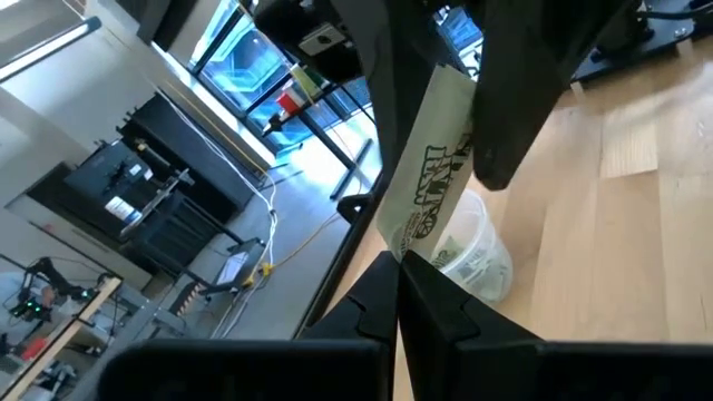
Q: please estimate depth for the spot at (113,62)
Measure in meters.
A: 3.54
Q: what is distance of the spot at (133,150) to the camera
Measure in meters.
A: 2.78
Q: Distance of the spot at (57,246) from the lens (meters)?
A: 3.30
Q: Where along the depth axis is the spot at (670,87), counting from the camera (meters)?
A: 0.37
Q: distance from camera to the spot at (29,163) (meters)?
A: 3.26
Q: Tell me the distance from the viewpoint to the spot at (329,319). Measure in meters.
A: 0.07
Q: Find the distance between the spot at (57,246) and the spot at (670,87). Measure in meters.
A: 4.31
